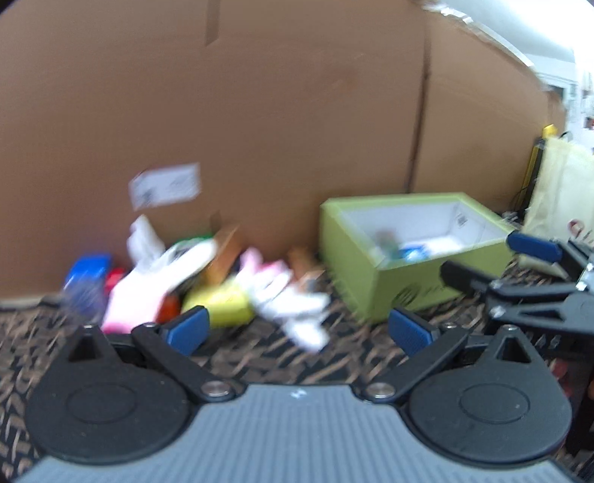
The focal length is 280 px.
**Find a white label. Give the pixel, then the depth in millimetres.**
(165, 186), 316 mm

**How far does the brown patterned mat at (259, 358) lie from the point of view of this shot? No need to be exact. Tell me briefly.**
Roughly 271 mm.

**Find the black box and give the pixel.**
No black box in view, so I can't say.

